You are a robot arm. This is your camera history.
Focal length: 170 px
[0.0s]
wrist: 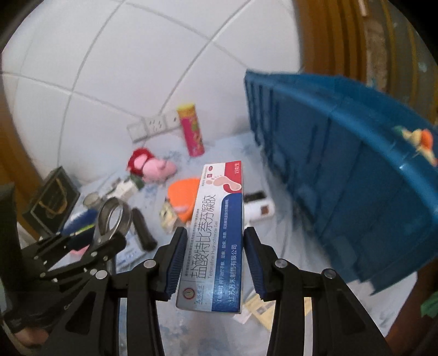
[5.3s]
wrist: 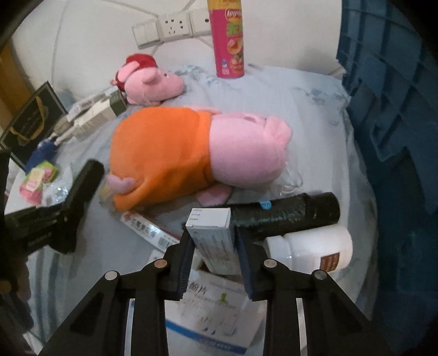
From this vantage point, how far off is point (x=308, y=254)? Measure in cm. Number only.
10.8

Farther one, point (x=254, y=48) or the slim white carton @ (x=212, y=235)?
point (x=254, y=48)

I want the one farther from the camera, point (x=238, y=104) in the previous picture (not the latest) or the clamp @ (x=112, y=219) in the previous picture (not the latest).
point (x=238, y=104) in the previous picture (not the latest)

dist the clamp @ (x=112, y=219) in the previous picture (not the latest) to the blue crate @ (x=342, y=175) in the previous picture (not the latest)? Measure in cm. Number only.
30.2

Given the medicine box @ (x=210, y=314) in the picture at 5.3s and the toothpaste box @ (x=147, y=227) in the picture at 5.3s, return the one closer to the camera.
medicine box

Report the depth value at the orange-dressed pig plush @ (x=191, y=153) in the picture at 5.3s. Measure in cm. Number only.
13.8

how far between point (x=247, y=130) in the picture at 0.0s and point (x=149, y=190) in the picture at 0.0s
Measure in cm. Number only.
52.5

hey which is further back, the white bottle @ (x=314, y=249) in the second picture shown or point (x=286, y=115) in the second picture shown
point (x=286, y=115) in the second picture shown

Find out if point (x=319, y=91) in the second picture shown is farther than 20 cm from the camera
Yep.

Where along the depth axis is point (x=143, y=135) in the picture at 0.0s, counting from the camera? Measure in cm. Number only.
65.2

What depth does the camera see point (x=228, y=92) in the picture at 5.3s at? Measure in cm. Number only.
28.8

